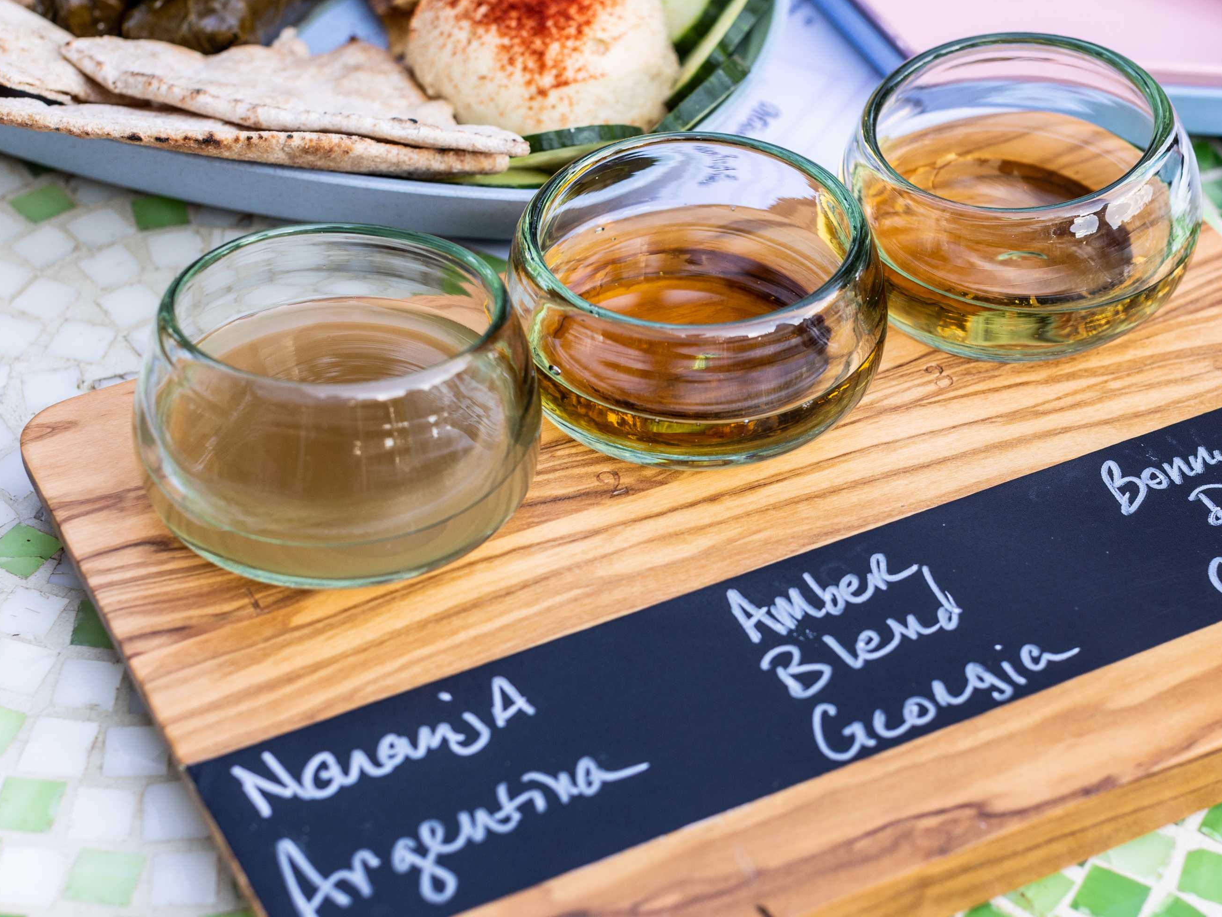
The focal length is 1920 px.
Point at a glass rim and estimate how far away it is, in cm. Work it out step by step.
Location: (727, 139)
Opposite edges: (516, 229), (866, 229)
Size in the image = 866 - 516 = 350 px
Real size: about 6.5 cm
Distance = focal length * real size / size in the image = 1920 * 6.5 / 350 = 35.7 cm
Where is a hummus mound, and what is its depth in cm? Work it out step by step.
Location: (542, 42)
Opposite edges: (410, 31), (675, 57)
Size in the image = sqrt((675 - 410)^2 + (57 - 31)^2) = 266 px
Real size: about 6.4 cm
Distance = focal length * real size / size in the image = 1920 * 6.4 / 266 = 46.2 cm
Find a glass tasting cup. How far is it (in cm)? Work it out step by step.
Location: (336, 404)
Opposite edges: (136, 419), (537, 394)
Size in the image = sqrt((537 - 136)^2 + (419 - 394)^2) = 402 px
Real size: about 6.9 cm
Distance = focal length * real size / size in the image = 1920 * 6.9 / 402 = 33.0 cm
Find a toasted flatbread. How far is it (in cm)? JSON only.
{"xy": [231, 141], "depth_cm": 40.5}
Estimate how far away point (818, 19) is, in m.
0.533
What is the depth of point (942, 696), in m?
0.334
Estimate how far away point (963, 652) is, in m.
0.340
